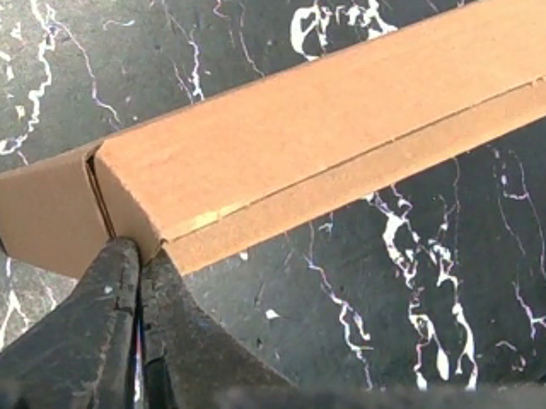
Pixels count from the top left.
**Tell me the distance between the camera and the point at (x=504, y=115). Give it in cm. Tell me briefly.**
About 20 centimeters.

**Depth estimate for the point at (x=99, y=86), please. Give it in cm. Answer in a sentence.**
That's 28 centimeters.

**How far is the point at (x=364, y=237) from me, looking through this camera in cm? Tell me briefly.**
Somewhere near 35 centimeters.

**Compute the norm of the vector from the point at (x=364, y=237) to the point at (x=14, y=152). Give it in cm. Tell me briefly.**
Estimated: 16 centimeters.

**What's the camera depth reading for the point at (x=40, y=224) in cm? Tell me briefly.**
20 centimeters or so.

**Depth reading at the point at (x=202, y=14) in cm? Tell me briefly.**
30 centimeters from the camera.

